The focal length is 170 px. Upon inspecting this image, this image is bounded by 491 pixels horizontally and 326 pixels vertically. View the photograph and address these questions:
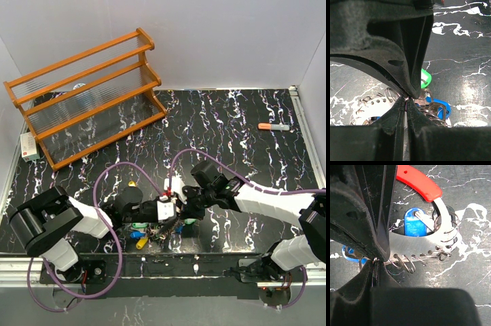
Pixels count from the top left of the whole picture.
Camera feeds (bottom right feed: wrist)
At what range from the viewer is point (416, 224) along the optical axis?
174 millimetres

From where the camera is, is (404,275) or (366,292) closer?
(366,292)

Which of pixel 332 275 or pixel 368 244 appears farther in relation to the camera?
pixel 332 275

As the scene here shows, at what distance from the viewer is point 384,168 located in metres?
0.091

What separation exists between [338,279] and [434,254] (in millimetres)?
110

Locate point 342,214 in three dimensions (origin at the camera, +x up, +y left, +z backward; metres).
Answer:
(0.012, 0.027, -0.063)

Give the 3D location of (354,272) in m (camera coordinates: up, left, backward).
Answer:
(-0.031, 0.062, -0.181)

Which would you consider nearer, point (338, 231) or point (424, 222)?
point (338, 231)

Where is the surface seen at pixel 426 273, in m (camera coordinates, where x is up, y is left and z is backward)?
(-0.030, -0.016, -0.184)

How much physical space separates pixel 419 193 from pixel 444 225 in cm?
4.1

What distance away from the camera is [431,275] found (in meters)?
0.185

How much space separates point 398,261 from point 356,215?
0.370 feet

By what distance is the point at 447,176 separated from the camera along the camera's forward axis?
0.173 meters

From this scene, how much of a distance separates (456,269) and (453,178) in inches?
3.64

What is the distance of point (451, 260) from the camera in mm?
183

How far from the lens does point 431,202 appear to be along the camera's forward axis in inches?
6.90

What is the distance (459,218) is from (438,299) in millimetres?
156

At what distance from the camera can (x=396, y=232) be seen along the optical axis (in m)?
0.177

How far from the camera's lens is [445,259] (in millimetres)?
183

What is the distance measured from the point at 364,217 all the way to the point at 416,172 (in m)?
0.114

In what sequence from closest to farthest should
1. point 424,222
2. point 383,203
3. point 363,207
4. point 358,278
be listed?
point 363,207
point 358,278
point 383,203
point 424,222

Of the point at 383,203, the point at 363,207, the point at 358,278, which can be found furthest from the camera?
the point at 383,203

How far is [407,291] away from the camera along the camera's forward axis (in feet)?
0.111
